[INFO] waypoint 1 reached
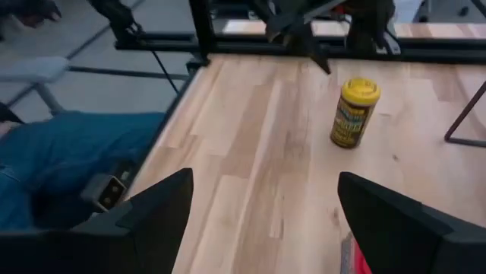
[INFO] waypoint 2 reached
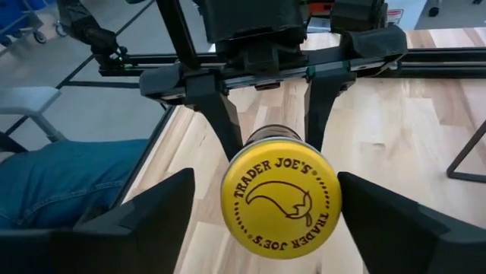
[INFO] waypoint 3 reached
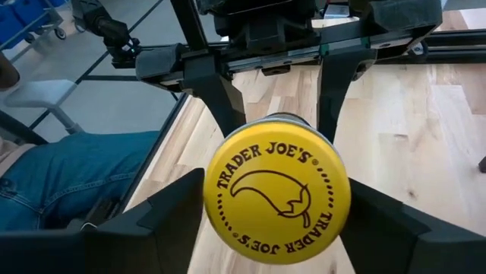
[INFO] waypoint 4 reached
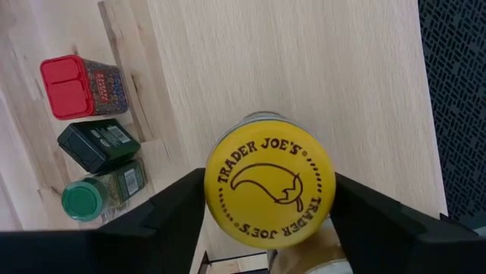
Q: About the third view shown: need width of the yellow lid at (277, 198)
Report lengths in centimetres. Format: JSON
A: {"answer_cm": 4.8}
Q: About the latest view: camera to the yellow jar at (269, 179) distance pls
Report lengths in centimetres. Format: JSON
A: {"answer_cm": 8.5}
